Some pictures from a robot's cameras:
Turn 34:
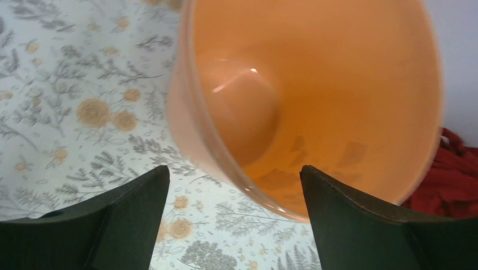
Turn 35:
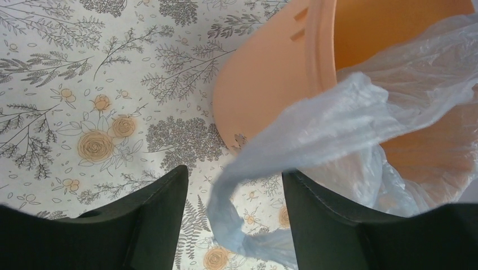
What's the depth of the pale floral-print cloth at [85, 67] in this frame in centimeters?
30 cm.
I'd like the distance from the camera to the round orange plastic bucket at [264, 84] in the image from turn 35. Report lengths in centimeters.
22 cm.
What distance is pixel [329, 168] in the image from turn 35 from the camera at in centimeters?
15 cm.
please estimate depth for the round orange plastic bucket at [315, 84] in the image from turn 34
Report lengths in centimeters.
31 cm.
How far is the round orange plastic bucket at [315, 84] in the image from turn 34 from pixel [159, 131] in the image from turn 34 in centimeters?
23 cm.
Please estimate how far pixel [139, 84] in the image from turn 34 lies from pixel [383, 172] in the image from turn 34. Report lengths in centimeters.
33 cm.
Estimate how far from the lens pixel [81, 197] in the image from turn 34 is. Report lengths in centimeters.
31 cm.
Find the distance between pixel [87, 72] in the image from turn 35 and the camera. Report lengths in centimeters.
30 cm.
